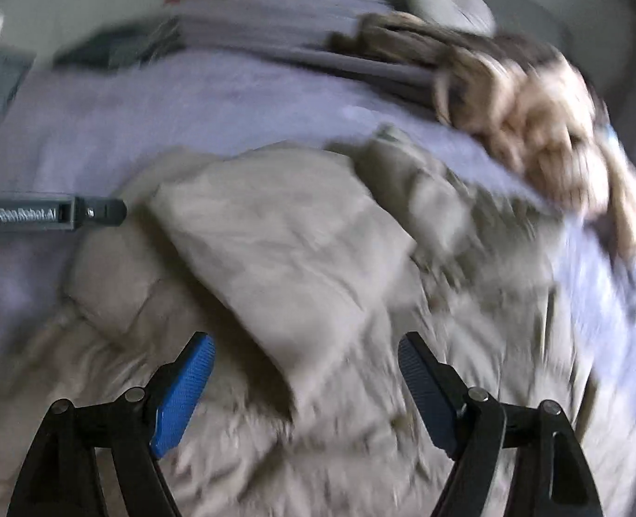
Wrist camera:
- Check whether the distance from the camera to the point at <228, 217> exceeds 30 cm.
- No
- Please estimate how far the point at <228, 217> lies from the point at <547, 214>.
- About 31.5 cm
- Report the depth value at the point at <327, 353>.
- About 17.3 cm
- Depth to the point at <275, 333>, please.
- About 16.7 cm
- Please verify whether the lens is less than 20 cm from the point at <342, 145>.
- No
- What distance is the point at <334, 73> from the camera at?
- About 46.5 cm
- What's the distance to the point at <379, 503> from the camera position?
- About 12.7 cm
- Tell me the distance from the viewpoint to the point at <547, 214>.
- About 23.3 cm
